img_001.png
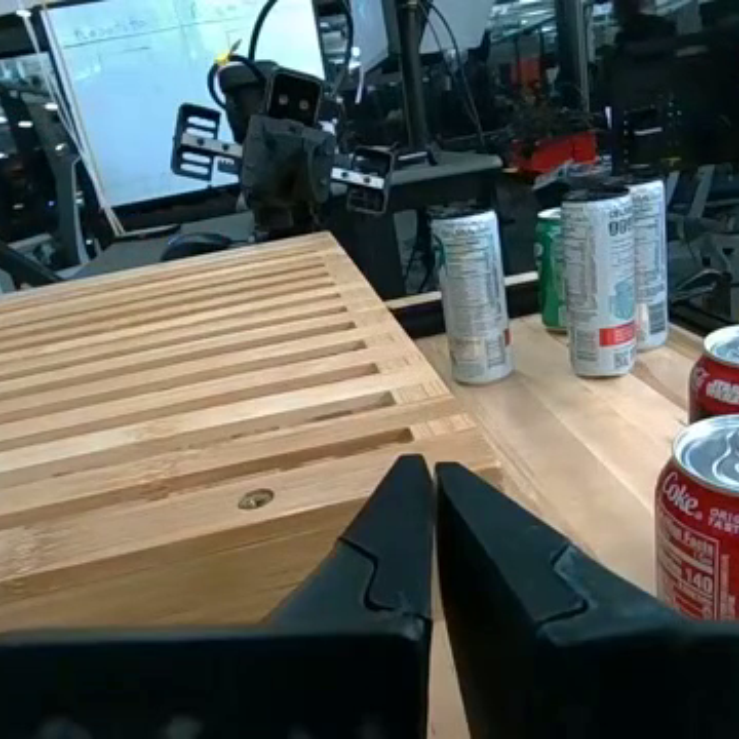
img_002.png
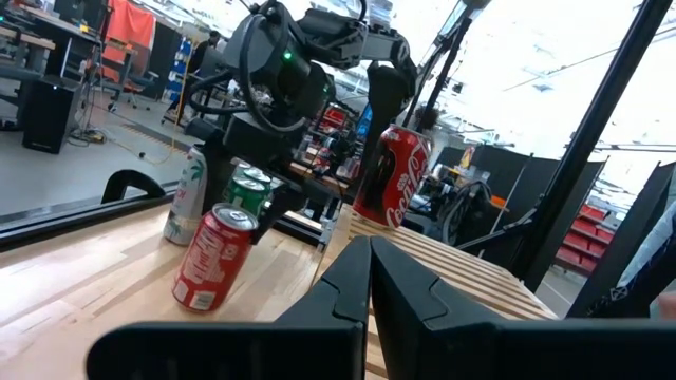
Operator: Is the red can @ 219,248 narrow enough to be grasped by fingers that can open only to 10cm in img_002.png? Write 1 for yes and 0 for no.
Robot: 1
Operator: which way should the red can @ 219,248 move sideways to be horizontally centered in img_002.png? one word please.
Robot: right
